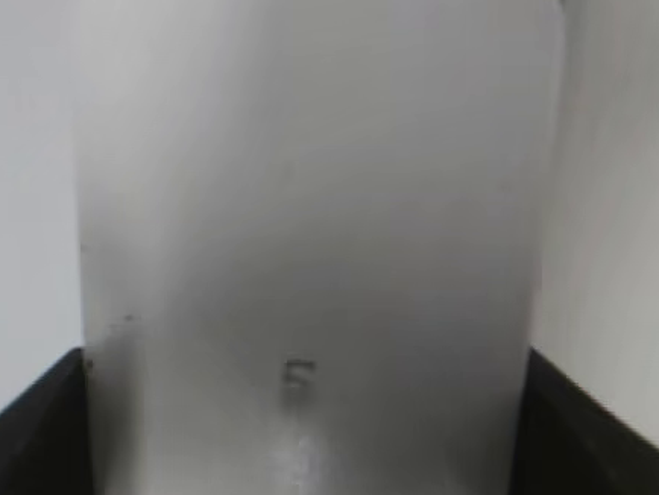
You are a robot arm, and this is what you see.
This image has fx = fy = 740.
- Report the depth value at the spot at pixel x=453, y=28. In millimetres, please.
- about 92 mm
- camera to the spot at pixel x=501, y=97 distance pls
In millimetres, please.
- about 94 mm
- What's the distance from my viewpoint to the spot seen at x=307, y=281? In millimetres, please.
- about 100 mm
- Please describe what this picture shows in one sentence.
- The picture is a blurry close-up of a large, smooth grey object with a small dark mark near its lower centre, set against a pale background with dark shapes at the lower left and lower right corners.
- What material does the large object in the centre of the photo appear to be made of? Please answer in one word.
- Metal
